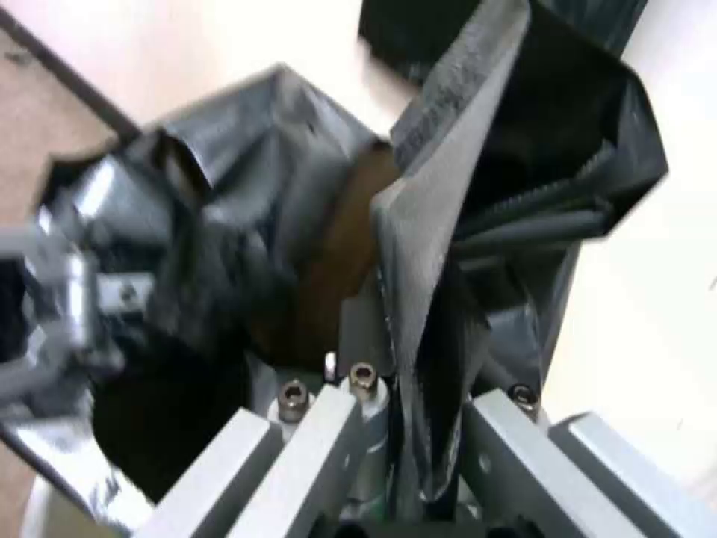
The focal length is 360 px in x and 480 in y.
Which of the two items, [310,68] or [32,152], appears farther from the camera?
[32,152]

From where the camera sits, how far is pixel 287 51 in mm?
558

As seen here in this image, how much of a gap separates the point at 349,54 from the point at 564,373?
444 mm

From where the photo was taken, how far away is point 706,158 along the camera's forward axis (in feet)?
1.112

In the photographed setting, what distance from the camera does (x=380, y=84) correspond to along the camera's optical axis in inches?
19.54

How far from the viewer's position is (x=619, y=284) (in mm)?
418

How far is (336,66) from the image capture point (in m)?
0.522

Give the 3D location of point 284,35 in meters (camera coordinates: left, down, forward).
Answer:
(0.109, -0.266, 0.550)

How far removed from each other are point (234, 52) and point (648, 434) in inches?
29.28

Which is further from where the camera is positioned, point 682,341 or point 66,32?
point 66,32

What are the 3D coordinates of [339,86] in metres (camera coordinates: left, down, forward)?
(0.026, -0.201, 0.532)

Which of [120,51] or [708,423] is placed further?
[120,51]

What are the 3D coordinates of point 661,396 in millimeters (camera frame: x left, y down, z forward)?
(-369, 115, 435)

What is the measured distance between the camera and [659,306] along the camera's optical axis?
40.3 centimetres

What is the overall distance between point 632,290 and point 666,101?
157 millimetres

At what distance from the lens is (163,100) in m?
0.771

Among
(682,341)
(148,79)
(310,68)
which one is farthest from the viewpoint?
(148,79)

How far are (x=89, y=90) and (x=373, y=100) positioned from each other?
851 millimetres

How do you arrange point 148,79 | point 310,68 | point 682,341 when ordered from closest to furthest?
point 682,341 < point 310,68 < point 148,79

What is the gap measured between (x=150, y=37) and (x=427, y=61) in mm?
600

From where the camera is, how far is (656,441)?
18.00 inches

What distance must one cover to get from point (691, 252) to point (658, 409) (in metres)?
0.161

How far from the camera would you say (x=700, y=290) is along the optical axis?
37.8 centimetres
